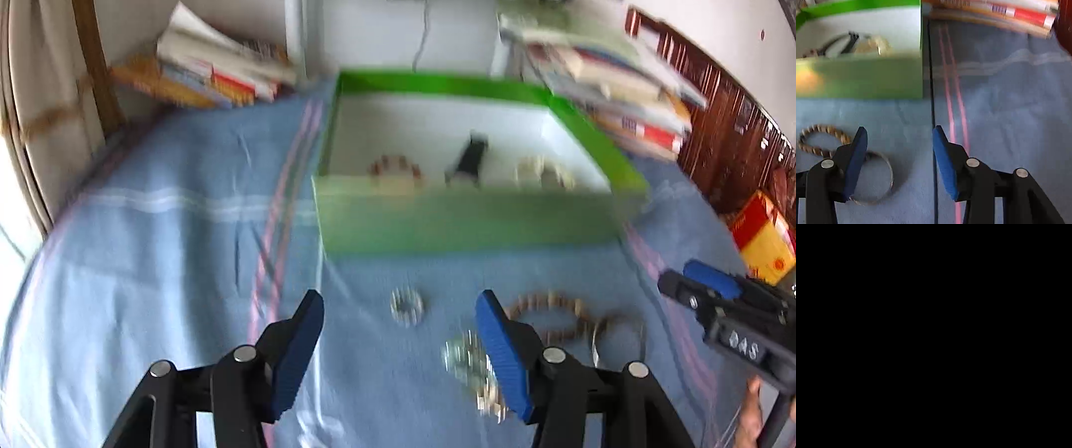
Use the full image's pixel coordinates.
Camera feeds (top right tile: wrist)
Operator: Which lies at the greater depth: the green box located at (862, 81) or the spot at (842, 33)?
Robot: The spot at (842, 33) is further away.
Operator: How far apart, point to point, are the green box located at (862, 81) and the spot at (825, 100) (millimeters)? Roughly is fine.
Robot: Close to 77 mm.
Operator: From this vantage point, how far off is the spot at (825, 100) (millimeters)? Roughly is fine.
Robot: Depth: 207 mm.
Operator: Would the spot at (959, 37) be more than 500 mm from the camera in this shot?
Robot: Nope.
